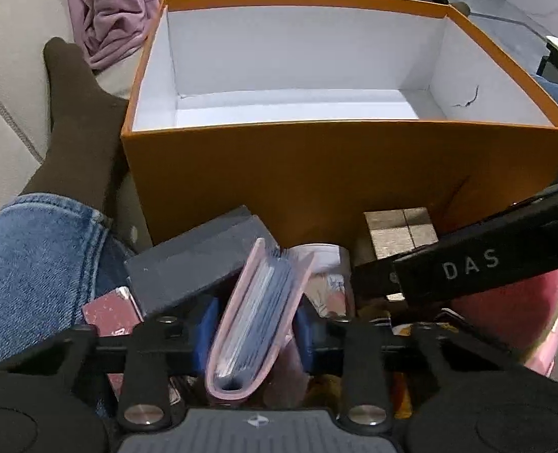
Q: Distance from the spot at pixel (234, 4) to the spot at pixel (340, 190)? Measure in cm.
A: 21 cm
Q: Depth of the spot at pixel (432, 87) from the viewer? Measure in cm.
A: 39 cm
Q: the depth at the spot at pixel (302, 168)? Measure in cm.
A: 19 cm
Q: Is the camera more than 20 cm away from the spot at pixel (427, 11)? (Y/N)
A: Y
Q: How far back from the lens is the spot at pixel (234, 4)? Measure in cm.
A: 29 cm
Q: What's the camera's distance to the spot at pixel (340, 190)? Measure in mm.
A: 210 mm
